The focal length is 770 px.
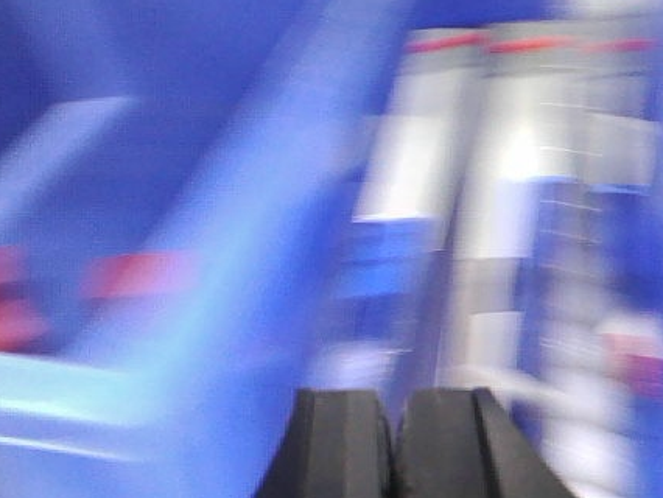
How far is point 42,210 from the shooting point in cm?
57.2

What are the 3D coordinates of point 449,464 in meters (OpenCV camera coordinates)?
(0.015, 0.027, 0.097)

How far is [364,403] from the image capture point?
0.107 m

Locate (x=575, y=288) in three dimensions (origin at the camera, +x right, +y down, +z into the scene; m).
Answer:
(0.147, 0.024, 0.455)

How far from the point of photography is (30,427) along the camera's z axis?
20.5cm

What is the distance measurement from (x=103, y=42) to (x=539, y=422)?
19.10 inches

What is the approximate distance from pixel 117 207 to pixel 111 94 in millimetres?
165

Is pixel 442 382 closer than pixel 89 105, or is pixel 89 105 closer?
pixel 442 382

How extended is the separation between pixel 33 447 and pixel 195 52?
0.486 meters

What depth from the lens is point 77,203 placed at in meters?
0.576

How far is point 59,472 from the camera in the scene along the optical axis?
8.69 inches

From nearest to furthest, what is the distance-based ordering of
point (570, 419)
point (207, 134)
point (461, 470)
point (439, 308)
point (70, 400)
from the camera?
point (461, 470) < point (70, 400) < point (570, 419) < point (439, 308) < point (207, 134)

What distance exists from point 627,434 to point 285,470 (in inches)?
12.45

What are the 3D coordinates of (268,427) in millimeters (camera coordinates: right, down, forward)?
(-22, 63, 277)

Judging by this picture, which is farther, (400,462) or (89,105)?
(89,105)

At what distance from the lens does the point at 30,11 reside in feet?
2.112

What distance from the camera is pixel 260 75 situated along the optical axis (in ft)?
2.108

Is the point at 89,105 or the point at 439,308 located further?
the point at 89,105

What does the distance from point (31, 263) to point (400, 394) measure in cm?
26.6

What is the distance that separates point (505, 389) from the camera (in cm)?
39.5

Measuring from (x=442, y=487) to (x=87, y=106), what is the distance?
661 mm

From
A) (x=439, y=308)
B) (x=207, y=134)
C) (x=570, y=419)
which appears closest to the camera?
(x=570, y=419)

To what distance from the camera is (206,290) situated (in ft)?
0.715
